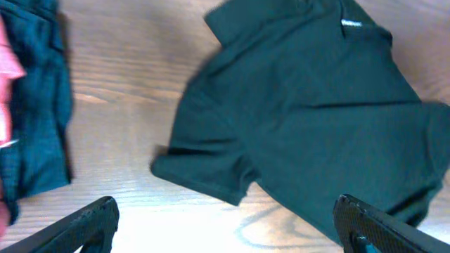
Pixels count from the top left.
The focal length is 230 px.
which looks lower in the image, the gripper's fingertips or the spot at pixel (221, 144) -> the gripper's fingertips
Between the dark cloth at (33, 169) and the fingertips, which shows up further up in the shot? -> the dark cloth at (33, 169)
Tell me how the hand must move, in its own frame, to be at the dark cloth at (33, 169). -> left by 9.5 in, down by 4.0 in, forward by 6.3 in
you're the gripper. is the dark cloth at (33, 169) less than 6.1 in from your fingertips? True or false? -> false
